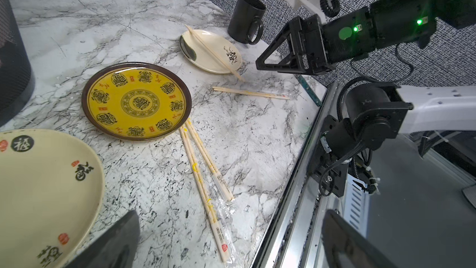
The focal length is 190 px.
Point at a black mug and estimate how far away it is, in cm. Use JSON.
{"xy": [246, 20], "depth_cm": 49.7}
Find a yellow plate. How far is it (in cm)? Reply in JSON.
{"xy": [136, 97], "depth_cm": 29.3}
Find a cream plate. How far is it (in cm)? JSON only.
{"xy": [27, 177], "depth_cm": 19.0}
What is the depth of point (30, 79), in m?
0.236
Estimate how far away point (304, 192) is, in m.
0.308
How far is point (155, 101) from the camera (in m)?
0.301
